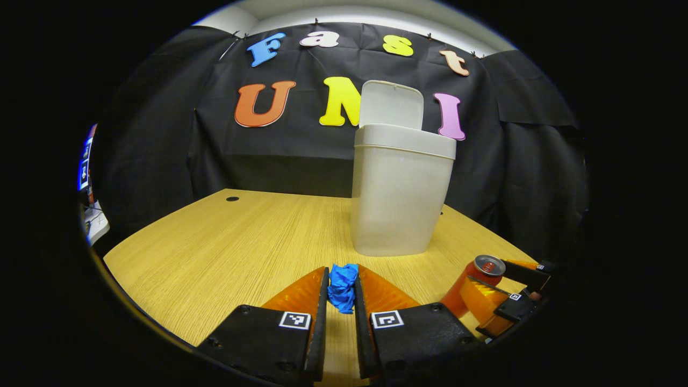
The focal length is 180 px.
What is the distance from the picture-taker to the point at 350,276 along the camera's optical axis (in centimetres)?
12.6

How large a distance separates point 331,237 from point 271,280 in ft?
0.61

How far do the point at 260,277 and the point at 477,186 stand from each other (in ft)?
3.12

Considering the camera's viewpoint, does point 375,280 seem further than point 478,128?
No

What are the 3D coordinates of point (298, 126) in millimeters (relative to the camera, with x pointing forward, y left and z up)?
(646, 179, 340)

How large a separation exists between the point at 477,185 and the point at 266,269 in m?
0.94

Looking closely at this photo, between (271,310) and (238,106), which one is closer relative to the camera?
(271,310)

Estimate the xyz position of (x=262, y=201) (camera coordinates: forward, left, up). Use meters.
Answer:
(0.556, 0.275, -0.015)

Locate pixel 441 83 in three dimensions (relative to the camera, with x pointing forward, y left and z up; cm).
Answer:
(59.4, -53.3, 69.2)

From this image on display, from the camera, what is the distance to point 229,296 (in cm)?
16.7

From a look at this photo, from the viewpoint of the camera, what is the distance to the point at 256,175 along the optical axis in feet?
2.20

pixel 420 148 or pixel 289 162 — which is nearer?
pixel 420 148

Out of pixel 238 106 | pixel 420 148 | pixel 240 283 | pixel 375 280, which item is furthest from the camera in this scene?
pixel 238 106

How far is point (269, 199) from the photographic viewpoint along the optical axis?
0.59 metres

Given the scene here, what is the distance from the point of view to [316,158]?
65.2 centimetres

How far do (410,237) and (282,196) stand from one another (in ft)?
1.61

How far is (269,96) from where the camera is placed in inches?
23.91

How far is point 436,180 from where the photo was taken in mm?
273

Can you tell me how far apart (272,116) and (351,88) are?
1.230ft

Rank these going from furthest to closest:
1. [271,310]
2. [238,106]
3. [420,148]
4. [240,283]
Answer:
[238,106]
[420,148]
[240,283]
[271,310]

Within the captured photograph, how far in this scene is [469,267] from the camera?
15.3 centimetres

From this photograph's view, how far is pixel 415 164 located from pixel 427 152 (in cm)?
3.2

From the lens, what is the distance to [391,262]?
0.995ft
